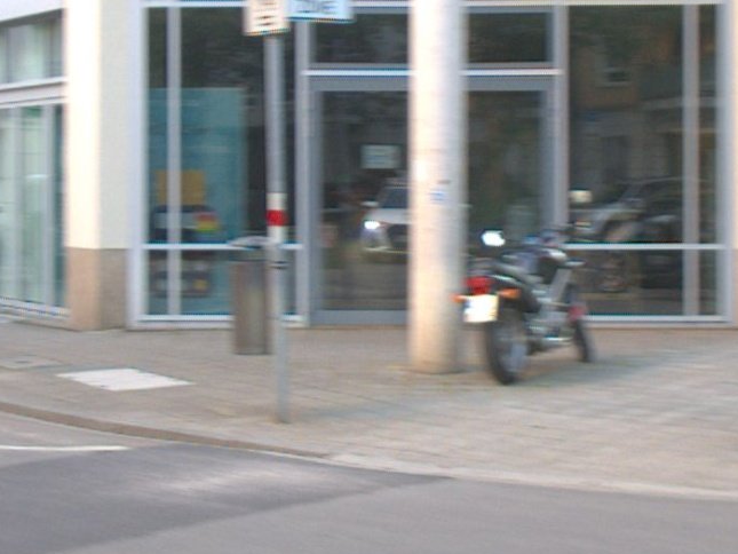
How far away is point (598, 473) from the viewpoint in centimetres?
1062

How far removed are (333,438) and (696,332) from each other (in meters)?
6.87

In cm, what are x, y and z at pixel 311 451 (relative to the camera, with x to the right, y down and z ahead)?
(-34, 100, 1122)

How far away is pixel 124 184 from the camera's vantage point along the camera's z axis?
17931 millimetres

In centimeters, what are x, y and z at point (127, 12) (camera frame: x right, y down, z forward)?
(-235, -245, 1785)

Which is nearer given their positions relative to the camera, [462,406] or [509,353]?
[462,406]

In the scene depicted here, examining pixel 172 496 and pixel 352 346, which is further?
pixel 352 346

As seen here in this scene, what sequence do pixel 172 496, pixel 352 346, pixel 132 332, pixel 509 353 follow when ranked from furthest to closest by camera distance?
pixel 132 332 → pixel 352 346 → pixel 509 353 → pixel 172 496

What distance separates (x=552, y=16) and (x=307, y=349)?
13.2ft

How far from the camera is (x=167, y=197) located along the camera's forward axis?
18110mm

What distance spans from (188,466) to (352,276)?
25.2ft

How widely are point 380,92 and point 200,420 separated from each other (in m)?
6.13

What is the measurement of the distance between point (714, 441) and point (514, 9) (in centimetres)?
705

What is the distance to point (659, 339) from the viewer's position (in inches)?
680

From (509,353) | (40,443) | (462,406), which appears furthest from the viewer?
(509,353)

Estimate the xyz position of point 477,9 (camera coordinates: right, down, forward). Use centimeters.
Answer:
(106, -246, 1779)

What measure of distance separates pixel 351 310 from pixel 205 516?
933 centimetres

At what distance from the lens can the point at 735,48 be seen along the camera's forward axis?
1775 centimetres

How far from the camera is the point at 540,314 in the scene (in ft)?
46.1

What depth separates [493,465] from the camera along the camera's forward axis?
10889 mm

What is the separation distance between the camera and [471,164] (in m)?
17.9

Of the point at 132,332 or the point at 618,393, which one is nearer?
the point at 618,393

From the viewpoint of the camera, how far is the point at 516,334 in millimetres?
14058
